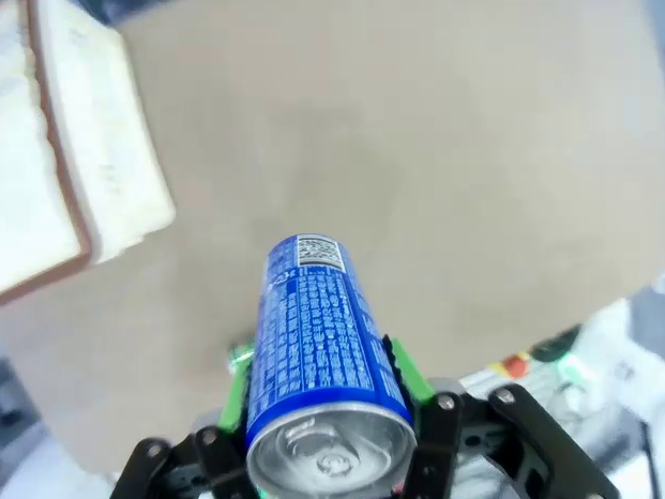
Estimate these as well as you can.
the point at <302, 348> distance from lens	0.11 metres.
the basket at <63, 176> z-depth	0.23 metres.
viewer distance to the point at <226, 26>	0.39 metres.
